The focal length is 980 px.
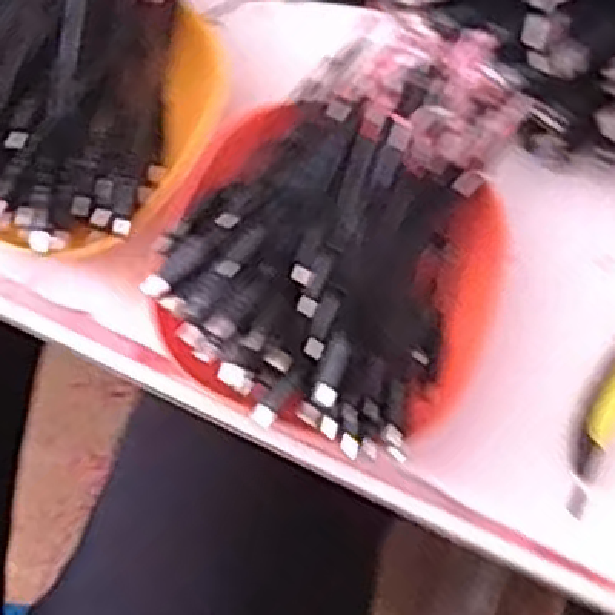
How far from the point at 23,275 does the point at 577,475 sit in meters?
0.249

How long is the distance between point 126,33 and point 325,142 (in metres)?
0.103

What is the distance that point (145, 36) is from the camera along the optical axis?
0.428 metres

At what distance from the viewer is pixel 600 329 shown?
1.431 ft

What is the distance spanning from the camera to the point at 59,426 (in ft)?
3.014

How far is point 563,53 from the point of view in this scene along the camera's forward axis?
42.8cm

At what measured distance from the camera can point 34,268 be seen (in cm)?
42.4

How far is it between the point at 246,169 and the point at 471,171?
0.095 meters

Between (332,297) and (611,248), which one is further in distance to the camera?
(611,248)

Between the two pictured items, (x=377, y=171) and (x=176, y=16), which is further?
(x=176, y=16)

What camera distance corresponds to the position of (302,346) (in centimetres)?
37.7

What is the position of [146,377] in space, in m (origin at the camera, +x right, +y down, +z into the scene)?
(-0.069, 0.029, 0.422)

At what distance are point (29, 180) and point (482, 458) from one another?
22.2 centimetres

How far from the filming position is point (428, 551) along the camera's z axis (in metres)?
0.906

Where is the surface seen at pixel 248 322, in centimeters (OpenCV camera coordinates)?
(-2.2, 0.5, 36.8)

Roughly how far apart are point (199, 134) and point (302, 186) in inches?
2.30

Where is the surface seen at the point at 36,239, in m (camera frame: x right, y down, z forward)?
(-0.110, -0.028, 0.397)

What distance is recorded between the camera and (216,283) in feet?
1.250

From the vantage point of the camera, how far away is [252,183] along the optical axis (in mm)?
404

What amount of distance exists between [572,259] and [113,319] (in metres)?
0.209
